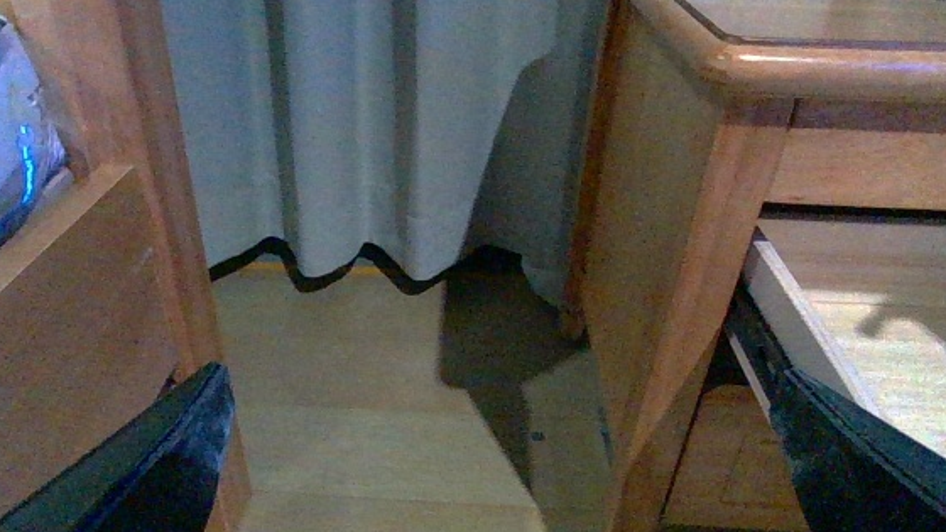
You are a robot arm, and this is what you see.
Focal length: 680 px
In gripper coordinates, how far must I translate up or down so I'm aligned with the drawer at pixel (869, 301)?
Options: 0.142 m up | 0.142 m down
0.142 m down

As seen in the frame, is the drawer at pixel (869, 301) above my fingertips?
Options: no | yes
yes

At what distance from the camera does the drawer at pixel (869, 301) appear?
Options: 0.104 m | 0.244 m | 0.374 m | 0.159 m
0.374 m

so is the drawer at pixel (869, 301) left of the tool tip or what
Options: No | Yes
No

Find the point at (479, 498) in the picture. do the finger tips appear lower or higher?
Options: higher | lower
higher

